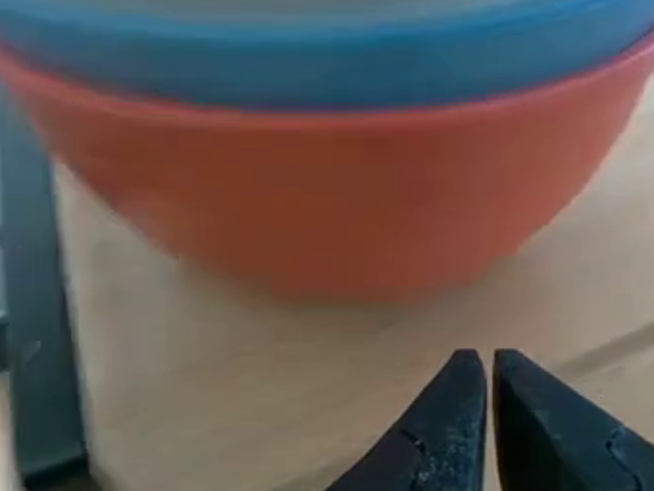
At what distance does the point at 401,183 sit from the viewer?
0.113 metres

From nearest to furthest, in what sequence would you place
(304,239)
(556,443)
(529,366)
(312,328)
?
(556,443), (529,366), (304,239), (312,328)

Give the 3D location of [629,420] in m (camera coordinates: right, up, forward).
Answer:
(0.153, -0.089, 0.293)

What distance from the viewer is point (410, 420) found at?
75 millimetres

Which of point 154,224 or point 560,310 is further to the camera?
point 560,310

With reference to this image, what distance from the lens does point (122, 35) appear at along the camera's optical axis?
0.098 meters

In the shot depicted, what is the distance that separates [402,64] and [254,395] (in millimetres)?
80

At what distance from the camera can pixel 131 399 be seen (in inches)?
5.36

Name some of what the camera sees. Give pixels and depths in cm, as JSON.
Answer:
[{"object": "orange-red bowl", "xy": [339, 178], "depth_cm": 11.1}]

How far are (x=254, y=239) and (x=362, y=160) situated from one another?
31 millimetres

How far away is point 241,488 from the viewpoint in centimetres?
12.3

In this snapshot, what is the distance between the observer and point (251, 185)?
4.41 inches

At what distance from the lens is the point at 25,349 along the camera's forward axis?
0.444 ft

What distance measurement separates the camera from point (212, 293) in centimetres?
16.4

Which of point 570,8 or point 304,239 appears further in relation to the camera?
point 304,239

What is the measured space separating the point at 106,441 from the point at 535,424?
88 mm

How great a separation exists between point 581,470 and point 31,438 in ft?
0.325

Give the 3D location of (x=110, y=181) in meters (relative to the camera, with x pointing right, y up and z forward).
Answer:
(-0.039, 0.011, 0.122)
